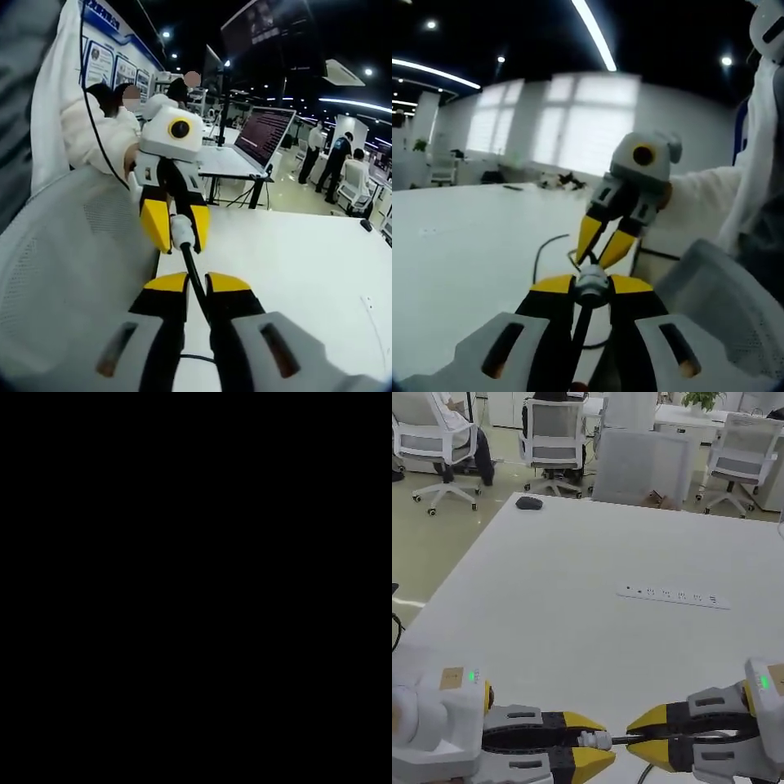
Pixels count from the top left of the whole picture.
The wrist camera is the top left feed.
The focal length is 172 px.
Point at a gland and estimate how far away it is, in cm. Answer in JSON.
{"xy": [180, 231], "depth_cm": 14.6}
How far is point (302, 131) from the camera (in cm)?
477.7
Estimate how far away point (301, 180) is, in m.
3.465
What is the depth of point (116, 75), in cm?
185.7
